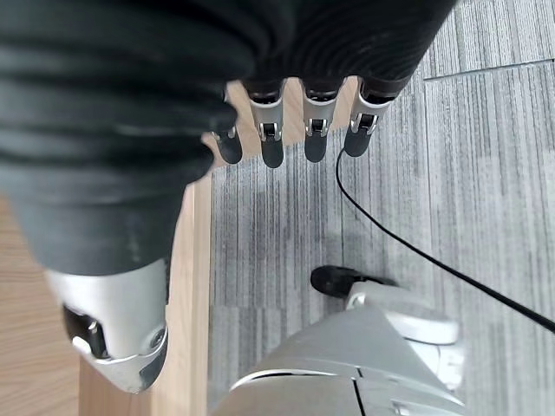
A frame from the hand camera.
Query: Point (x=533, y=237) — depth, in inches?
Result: roughly 19 in
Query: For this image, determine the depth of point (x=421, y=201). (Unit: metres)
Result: roughly 0.54 m
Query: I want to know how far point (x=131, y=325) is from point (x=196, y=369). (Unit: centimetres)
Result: roughly 67 cm
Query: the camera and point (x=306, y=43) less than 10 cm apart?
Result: yes
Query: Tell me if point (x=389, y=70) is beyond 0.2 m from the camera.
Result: no
